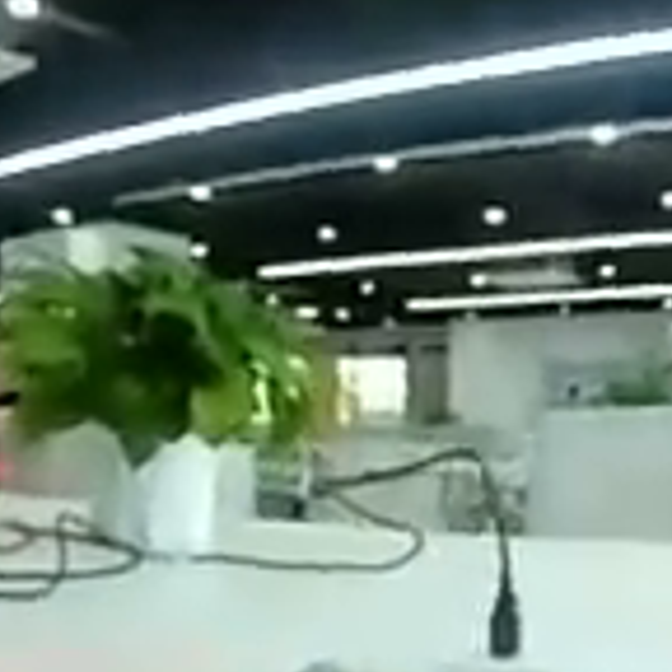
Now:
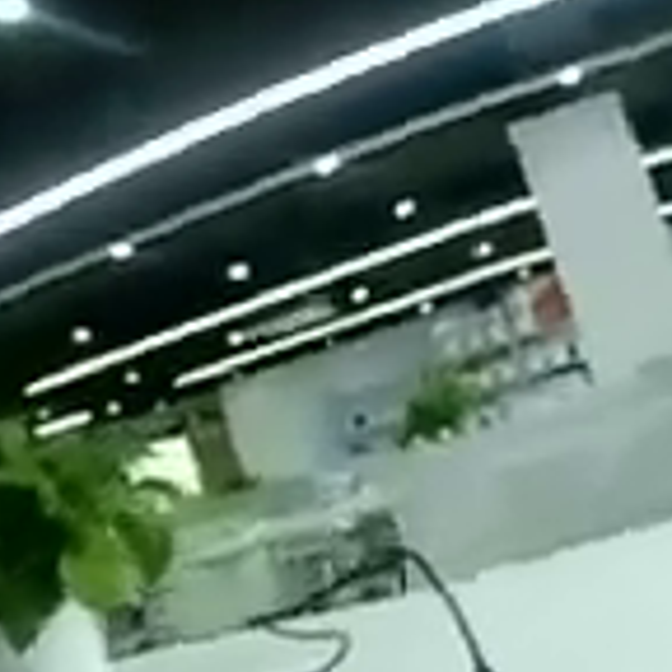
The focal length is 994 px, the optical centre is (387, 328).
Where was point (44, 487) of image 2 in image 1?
[198, 320]
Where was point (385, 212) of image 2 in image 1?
[650, 198]
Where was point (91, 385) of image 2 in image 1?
[324, 284]
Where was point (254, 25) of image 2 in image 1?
out of view
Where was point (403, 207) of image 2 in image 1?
[669, 198]
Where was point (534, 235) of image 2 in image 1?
out of view
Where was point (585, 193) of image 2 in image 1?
out of view
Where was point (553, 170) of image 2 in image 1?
out of view
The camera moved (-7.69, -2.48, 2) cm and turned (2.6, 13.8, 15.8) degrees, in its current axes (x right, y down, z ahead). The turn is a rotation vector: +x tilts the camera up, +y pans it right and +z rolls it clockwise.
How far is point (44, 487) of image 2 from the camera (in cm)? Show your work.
Same point in image 1: (198, 320)
Lens distortion: too large to triangulate
Estimated depth ≈ 83.9 cm
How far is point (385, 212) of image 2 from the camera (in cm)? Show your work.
Same point in image 1: (650, 198)
Lens distortion: too large to triangulate
Estimated depth ≈ 546.1 cm
